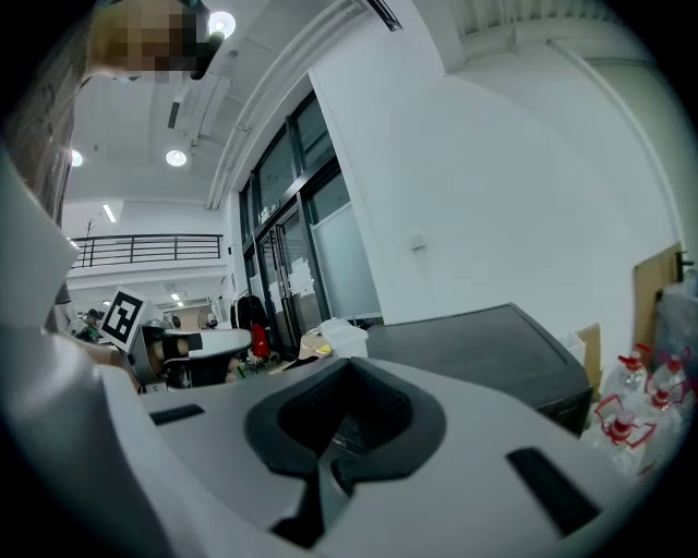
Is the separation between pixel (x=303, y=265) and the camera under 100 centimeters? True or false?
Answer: false
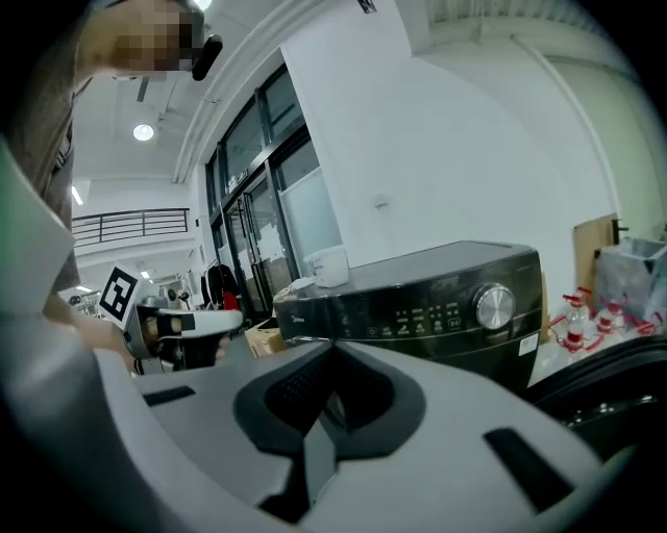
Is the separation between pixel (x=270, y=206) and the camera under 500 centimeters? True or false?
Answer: true
